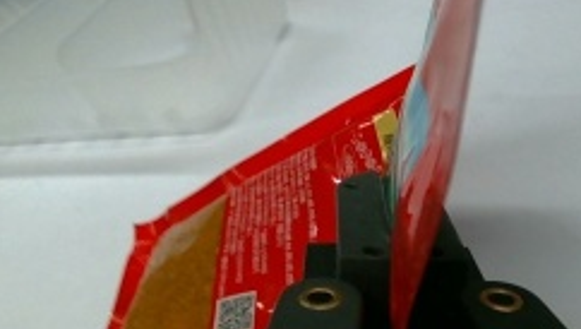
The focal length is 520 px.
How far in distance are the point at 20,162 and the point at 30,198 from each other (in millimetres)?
48

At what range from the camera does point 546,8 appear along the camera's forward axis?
28.2 centimetres

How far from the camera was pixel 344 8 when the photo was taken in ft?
1.194

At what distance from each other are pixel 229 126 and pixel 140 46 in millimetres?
100

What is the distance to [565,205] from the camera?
185 mm

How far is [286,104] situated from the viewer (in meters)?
0.299

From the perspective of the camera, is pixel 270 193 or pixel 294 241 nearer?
pixel 294 241

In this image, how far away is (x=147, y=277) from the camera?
0.217 meters

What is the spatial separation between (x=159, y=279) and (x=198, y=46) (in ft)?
0.391

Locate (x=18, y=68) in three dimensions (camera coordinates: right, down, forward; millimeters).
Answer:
(-178, -62, 362)

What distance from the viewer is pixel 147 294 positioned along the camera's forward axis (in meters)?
0.207

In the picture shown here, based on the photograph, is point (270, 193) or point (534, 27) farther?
point (534, 27)

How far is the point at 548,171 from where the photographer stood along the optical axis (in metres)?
0.199

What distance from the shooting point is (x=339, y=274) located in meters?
0.081

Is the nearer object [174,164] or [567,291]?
[567,291]

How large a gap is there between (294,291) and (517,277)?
125mm

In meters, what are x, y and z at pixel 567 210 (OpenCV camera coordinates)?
(0.102, 0.017, 0.183)
